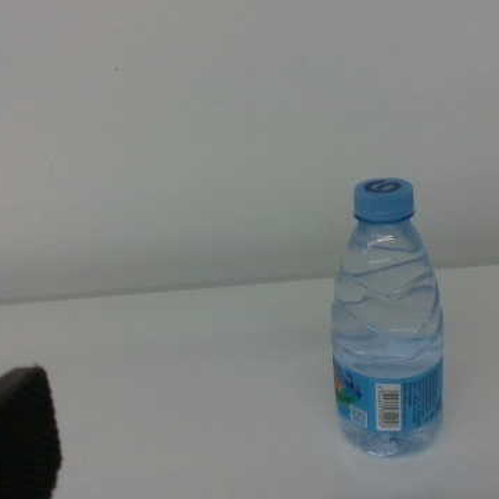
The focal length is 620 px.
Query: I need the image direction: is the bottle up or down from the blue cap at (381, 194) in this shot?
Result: down
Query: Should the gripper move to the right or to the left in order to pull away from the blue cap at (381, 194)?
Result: left
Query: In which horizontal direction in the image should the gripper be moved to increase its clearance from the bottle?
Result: left
